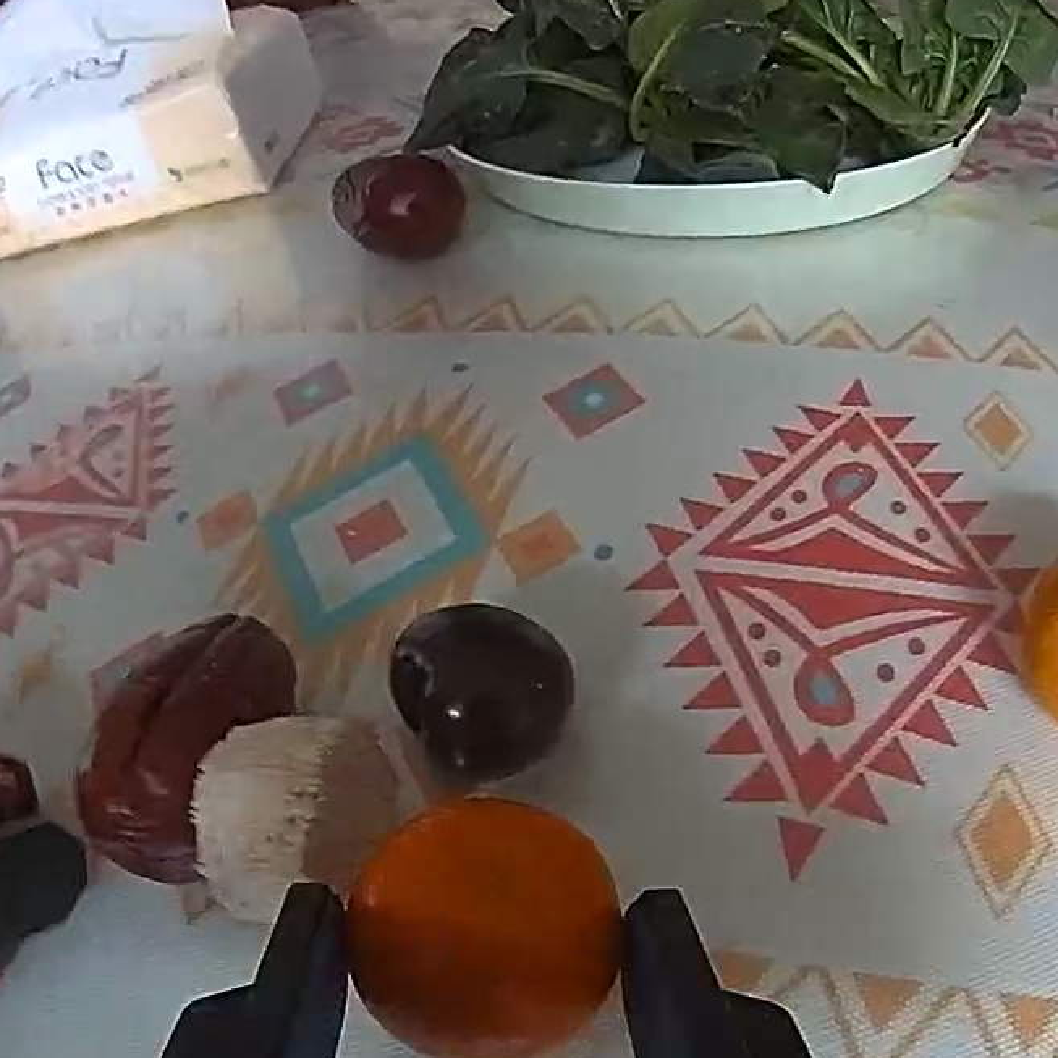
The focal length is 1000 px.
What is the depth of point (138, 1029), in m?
0.144
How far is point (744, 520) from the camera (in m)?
0.182
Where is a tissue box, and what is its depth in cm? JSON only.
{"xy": [126, 133], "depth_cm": 30.4}
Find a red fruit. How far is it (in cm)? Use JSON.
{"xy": [405, 207], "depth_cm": 24.9}
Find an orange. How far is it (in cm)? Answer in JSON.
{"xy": [486, 908], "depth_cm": 11.1}
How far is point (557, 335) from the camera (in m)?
0.231
